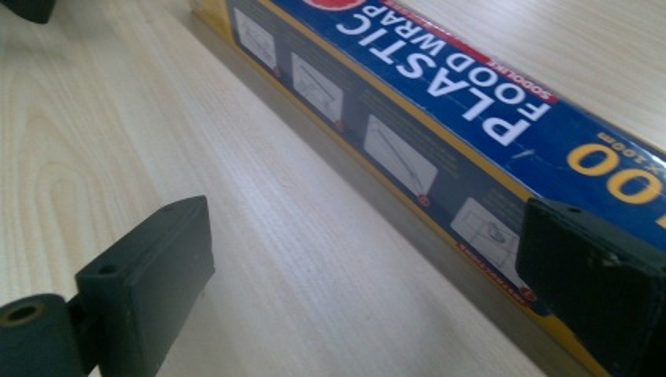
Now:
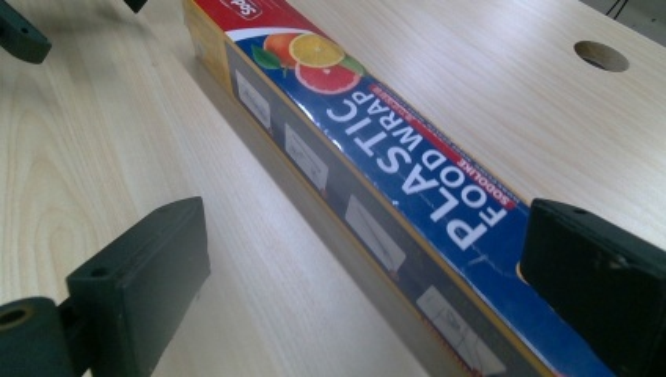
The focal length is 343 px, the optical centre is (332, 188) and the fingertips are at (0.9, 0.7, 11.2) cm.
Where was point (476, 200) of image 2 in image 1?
[513, 97]
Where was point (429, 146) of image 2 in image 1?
[454, 50]
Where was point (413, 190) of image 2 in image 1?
[441, 93]
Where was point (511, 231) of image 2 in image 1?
[557, 125]
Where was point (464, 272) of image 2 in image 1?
[508, 168]
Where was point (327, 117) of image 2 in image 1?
[337, 31]
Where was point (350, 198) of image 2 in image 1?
[369, 120]
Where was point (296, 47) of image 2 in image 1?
out of view
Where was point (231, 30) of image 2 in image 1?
out of view
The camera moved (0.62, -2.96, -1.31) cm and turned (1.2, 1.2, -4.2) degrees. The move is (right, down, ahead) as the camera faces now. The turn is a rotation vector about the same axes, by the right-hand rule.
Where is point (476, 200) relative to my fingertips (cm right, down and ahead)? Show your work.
Match in image 1: (513, 97)
Lens distortion: small
Corrected for the turn = (513, 97) rotated by (-1.2, -1.2, 4.2) degrees = (509, 119)
Parallax in y = 119 - 200 = -81 px
Pixels from centre = 119 - 188 = -69 px
Depth = (focal length * move down - pixels from centre * move ahead) / parallax = (343 * (-2.96) - (-69) * (-1.31)) / (-81) = (-1015.28 - 90.39) / (-81) = -1105.67 / (-81) = 13.7 cm
Right of the camera = (x - centre x) * depth / focal length = (476 - 332) * 13.7 / 343 = 5.8 cm
Down from the camera = (y - centre y) * depth / focal length = (200 - 188) * 13.7 / 343 = 0.5 cm
Offset = (right, down, depth) - fingertips = (5.8, 0.5, 13.7) - (0.9, 0.7, 11.2) = (4.9, -0.2, 2.5) cm
Between the fingers? no
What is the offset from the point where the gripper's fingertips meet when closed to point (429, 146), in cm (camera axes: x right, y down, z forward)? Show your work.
Match in image 1: (454, 50)
Lens distortion: small
Corrected for the turn = (454, 50) rotated by (-1.2, -1.2, 4.2) degrees = (454, 68)
Parallax in y = 68 - 146 = -78 px
Pixels from centre = 68 - 188 = -120 px
Depth = (focal length * move down - pixels from centre * move ahead) / parallax = (343 * (-2.96) - (-120) * (-1.31)) / (-78) = (-1015.28 - 157.2) / (-78) = -1172.48 / (-78) = 15.0 cm
Right of the camera = (x - centre x) * depth / focal length = (429 - 332) * 15.0 / 343 = 4.2 cm
Down from the camera = (y - centre y) * depth / focal length = (146 - 188) * 15.0 / 343 = -1.8 cm
Offset = (right, down, depth) - fingertips = (4.2, -1.8, 15.0) - (0.9, 0.7, 11.2) = (3.3, -2.5, 3.8) cm
Between the fingers? no
